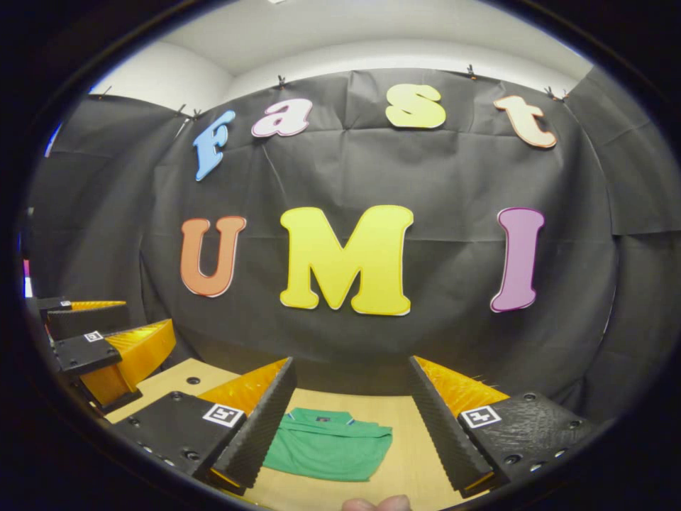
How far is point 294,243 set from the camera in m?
0.596

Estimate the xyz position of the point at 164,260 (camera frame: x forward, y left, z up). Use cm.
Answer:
(68.6, 68.9, -1.4)

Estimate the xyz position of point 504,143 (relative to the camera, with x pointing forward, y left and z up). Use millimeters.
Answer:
(488, -500, 405)

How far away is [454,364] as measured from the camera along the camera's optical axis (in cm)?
51.0

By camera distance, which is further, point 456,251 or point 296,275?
point 296,275

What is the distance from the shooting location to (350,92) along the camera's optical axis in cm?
64.1

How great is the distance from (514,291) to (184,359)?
1.178 m

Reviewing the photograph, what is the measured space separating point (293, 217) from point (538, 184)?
726mm

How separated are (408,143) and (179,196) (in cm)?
88.1

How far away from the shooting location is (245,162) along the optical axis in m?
0.675

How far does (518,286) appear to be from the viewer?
446 millimetres

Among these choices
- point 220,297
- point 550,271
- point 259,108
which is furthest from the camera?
point 259,108

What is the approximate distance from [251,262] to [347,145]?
0.486 meters

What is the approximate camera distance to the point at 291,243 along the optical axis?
23.51 inches

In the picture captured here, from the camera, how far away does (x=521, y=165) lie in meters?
0.463

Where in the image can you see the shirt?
[328,444]

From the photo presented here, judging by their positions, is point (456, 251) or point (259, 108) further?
point (259, 108)

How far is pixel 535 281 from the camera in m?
0.434
